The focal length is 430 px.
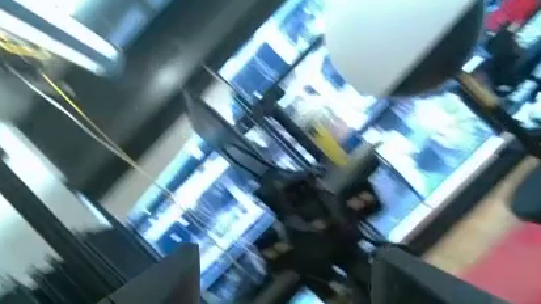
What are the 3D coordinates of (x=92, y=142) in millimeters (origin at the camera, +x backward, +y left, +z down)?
(-3239, 1380, -76)

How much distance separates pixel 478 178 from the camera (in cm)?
75.9

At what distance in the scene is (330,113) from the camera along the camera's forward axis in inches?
47.51

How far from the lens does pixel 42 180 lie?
2.98 m

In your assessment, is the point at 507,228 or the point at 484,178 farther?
the point at 484,178

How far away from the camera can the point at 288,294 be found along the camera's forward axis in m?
1.10

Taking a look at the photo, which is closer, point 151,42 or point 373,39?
point 373,39

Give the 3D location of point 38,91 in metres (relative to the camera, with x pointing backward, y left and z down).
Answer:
(-3.221, 1.785, -0.469)

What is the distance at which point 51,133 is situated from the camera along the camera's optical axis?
3.21 m

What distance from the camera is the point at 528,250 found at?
17.16 inches

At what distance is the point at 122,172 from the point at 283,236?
2.91 meters

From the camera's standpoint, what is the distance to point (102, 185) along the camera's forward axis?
10.666 ft

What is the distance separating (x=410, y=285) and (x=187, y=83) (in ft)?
10.91

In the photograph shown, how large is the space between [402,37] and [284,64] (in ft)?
9.36

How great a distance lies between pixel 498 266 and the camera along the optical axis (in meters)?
0.44

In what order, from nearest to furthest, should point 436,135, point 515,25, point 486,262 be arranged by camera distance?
point 486,262 → point 515,25 → point 436,135

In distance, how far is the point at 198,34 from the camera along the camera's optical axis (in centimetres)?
328.6

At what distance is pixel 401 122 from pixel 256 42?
127.8 centimetres

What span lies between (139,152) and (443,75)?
302.1 centimetres

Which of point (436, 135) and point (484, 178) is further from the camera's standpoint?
point (436, 135)

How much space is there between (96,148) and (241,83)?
1.23m

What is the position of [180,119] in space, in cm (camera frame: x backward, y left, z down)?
(-330.3, 70.4, -24.6)

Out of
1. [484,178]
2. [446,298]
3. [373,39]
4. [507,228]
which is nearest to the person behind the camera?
[446,298]
